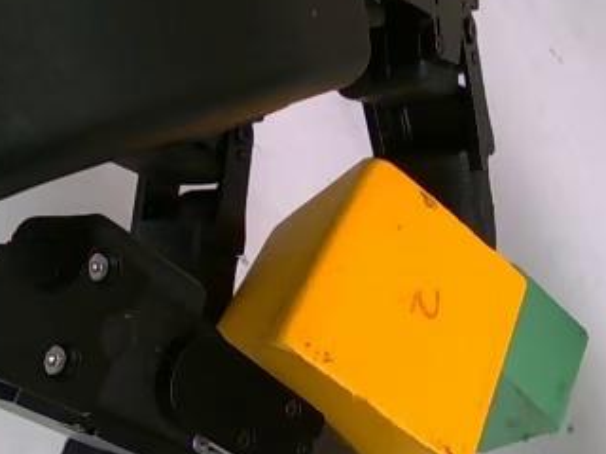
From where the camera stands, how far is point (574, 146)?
0.39m

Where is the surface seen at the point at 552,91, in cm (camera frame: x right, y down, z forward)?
(13.4, -7.3, 39.9)

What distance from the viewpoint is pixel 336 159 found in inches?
12.34

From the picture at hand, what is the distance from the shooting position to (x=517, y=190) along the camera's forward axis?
1.184 feet

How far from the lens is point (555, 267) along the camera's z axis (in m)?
0.36

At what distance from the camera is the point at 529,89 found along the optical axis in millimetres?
391

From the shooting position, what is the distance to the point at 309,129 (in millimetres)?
314

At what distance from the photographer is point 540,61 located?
404 mm

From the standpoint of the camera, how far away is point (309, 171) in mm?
305

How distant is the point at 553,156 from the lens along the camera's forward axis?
15.03 inches
